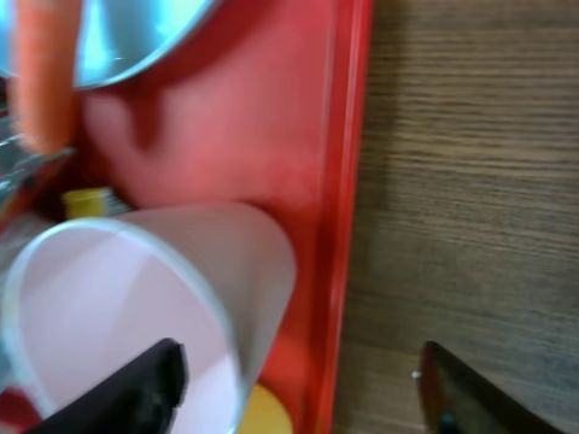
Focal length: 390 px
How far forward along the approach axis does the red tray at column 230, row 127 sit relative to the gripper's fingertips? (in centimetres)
10.3
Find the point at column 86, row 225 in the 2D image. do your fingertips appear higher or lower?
lower
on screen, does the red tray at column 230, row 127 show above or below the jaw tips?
above
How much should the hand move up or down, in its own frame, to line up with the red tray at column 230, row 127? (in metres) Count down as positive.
-0.035
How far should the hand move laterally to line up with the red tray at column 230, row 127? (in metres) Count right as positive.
-0.030
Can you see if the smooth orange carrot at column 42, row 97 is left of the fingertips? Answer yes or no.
yes
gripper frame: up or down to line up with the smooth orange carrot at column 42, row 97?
up
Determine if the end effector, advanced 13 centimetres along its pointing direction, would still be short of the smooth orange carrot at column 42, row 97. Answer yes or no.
no
